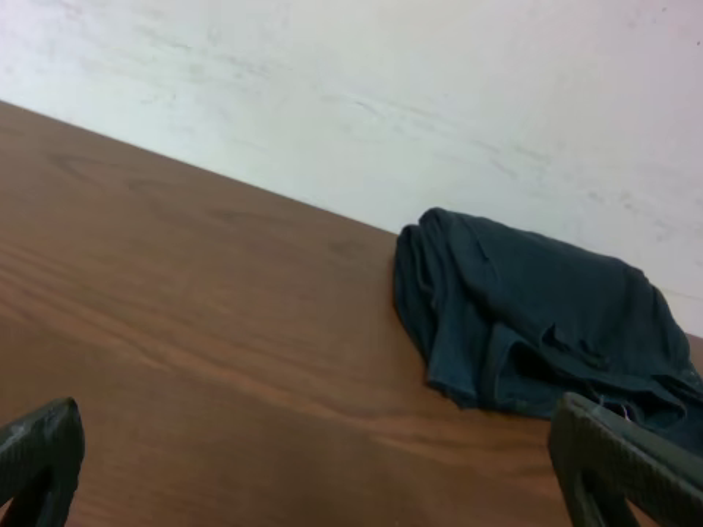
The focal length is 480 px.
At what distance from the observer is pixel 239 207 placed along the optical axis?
55.0 cm

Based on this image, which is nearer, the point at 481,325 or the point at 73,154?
the point at 481,325

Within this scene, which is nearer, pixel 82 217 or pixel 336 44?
pixel 82 217

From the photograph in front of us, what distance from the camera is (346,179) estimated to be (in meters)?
0.603

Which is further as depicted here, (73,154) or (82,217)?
(73,154)

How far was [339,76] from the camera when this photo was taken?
548mm

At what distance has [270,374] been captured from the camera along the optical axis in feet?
1.128

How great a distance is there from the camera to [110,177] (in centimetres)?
50.9

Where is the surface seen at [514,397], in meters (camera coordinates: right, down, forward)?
(0.130, 0.108, 0.393)

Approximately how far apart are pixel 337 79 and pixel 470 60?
0.488 feet

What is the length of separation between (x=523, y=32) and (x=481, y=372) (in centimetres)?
36.6

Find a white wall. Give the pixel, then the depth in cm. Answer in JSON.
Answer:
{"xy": [361, 88], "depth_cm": 55.3}

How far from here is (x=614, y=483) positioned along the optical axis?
7.9 cm

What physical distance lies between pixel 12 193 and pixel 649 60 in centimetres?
65.9

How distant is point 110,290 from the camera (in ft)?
1.175

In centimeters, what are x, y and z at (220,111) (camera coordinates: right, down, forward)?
(-16.2, -18.7, 57.5)

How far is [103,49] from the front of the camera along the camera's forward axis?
1.797 feet

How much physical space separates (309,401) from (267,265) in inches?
6.71
